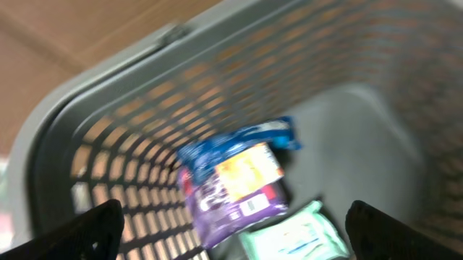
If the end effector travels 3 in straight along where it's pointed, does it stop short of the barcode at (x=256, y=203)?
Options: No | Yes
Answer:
Yes
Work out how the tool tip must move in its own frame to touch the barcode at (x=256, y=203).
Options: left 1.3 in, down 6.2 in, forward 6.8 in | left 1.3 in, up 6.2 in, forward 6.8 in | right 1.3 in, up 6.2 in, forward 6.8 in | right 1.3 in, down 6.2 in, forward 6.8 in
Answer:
right 1.3 in, down 6.2 in, forward 6.8 in
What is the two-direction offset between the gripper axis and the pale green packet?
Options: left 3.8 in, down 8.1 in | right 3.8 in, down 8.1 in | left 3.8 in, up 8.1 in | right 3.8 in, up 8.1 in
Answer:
right 3.8 in, down 8.1 in
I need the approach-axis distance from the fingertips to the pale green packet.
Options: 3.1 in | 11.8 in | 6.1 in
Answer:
6.1 in
